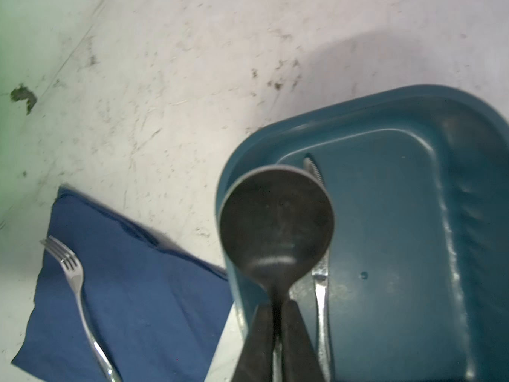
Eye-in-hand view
(1) how far sideways is the navy paper napkin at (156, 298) from the tool tip
Solution: 0.110 m to the left
(2) What is the forward (approach-axis) distance from the jaw tips to the navy paper napkin?
Solution: Approximately 0.105 m
(3) Distance from the jaw tips to the fork at (61, 252) along the approach axis?
Solution: Approximately 0.136 m
